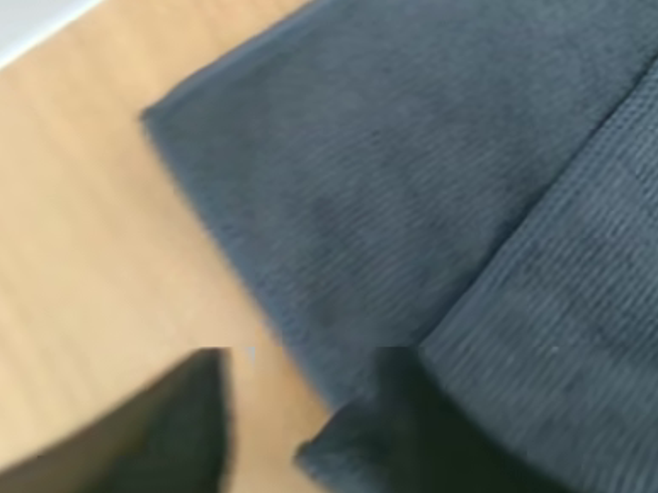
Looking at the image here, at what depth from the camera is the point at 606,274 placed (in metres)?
0.154

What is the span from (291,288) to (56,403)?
0.062 m

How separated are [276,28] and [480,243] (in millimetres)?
73

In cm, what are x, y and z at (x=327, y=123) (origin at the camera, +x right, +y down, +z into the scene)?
(0.0, -3.0, 16.2)

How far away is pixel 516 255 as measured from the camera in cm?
15.4

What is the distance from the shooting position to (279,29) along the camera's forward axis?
0.163 metres

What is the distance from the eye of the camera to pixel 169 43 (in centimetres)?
17.0

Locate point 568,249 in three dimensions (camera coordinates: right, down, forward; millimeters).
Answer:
(57, 1, 154)

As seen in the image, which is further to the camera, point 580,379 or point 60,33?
point 60,33

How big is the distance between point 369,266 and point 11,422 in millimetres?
93

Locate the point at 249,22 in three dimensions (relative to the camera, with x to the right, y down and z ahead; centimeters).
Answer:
(-2.0, -5.8, 16.9)

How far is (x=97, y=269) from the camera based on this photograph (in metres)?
0.167

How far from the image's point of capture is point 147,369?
6.46 inches

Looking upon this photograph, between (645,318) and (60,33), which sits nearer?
(645,318)

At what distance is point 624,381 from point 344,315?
0.220 feet

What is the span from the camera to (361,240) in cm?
15.9

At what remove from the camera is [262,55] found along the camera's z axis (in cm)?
16.1

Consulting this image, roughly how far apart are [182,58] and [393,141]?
0.059 m

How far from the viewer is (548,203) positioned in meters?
0.155
